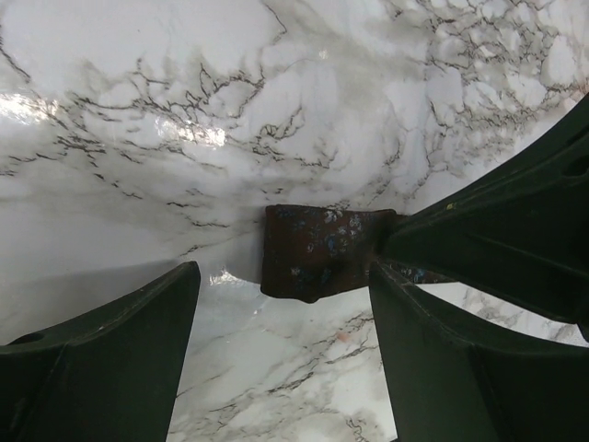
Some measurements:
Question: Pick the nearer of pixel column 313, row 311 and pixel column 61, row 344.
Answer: pixel column 61, row 344

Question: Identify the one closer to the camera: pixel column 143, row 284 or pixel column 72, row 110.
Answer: pixel column 72, row 110

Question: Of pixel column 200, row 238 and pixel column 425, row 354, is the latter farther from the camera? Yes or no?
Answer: No

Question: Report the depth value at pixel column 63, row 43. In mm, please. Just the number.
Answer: 121

